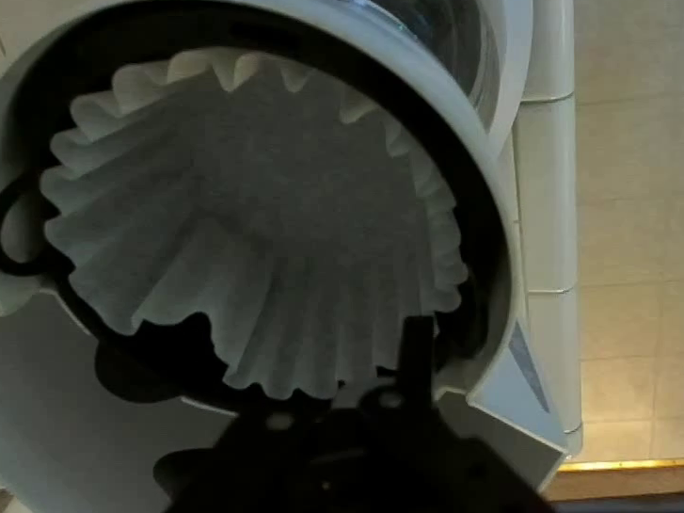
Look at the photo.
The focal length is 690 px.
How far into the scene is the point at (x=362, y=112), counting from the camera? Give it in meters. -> 0.171 meters
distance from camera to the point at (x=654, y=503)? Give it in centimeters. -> 188.2 centimeters
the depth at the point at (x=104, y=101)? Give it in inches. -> 7.2 inches
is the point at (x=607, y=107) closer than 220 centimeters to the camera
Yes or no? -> Yes
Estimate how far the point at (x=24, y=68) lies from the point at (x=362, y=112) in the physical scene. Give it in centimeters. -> 8.0 centimeters
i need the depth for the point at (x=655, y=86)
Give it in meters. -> 1.305 meters
